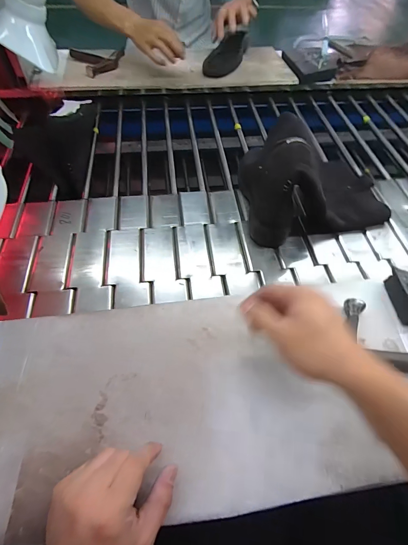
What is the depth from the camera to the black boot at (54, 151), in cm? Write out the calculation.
Opposite edges: (81, 105), (80, 198)
Real span parallel to the image plane ≈ 20.4 cm
Span in pixels = √((81 - 80)² + (198 - 105)²) = 93 px
Focal length ≈ 300 px
Depth = focal length · real span / span in pixels = 300 · 20.4 / 93 = 65.8 cm
